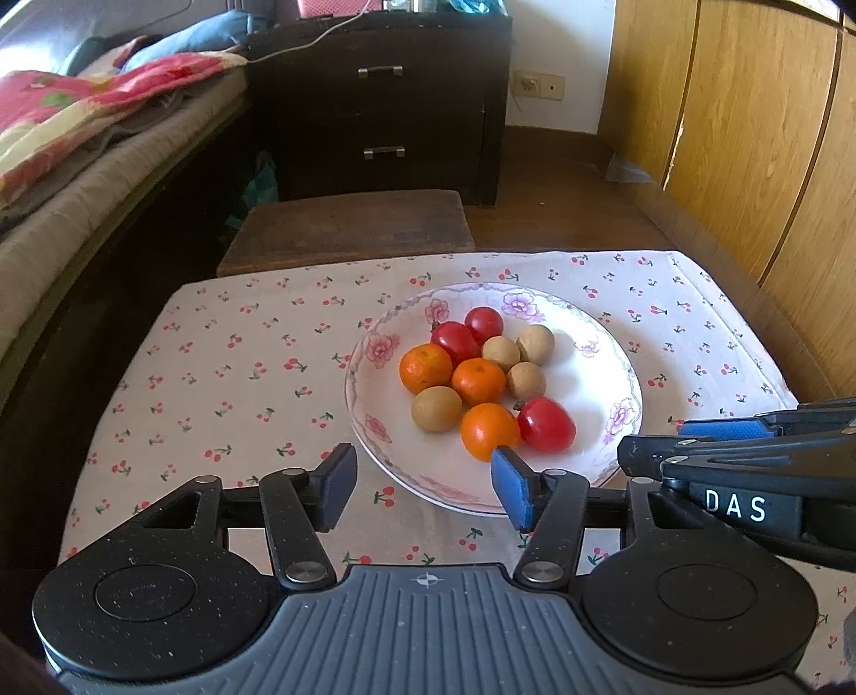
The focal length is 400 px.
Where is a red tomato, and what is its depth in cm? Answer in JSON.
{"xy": [548, 428], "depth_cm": 21.9}
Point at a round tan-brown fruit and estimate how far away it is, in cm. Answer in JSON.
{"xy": [435, 409], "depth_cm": 23.1}
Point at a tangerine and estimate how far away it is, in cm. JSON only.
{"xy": [426, 365], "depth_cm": 24.6}
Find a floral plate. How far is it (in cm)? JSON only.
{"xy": [593, 379], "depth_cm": 26.1}
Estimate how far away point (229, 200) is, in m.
0.622
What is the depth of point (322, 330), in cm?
32.1
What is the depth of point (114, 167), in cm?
29.0
